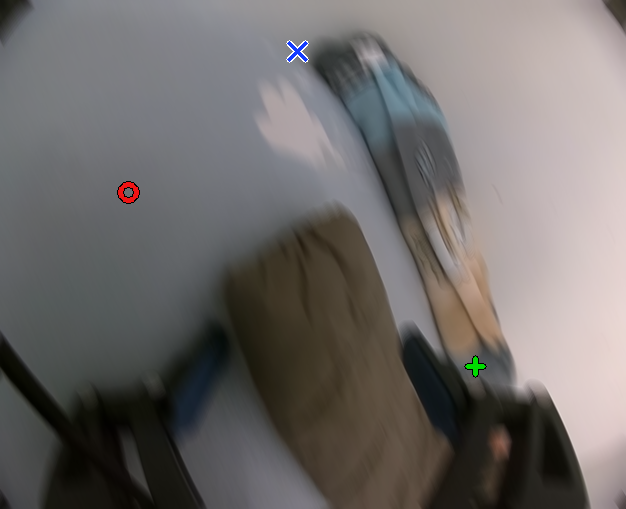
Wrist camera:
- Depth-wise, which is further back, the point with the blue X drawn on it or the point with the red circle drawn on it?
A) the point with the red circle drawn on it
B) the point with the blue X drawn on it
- B)
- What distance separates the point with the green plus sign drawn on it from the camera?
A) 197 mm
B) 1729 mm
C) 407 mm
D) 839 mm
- C)
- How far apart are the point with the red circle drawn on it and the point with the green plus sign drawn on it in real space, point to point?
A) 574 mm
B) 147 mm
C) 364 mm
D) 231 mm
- A)
